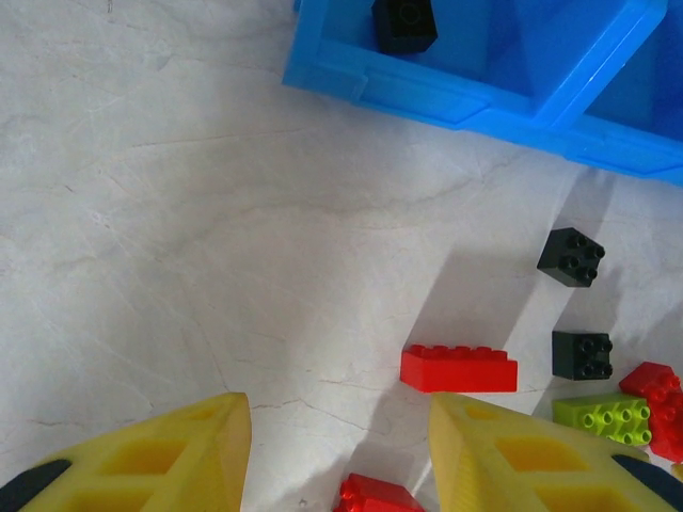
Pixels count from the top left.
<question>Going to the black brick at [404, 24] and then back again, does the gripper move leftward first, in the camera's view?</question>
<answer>no</answer>
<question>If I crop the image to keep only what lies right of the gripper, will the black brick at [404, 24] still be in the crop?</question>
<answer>yes</answer>
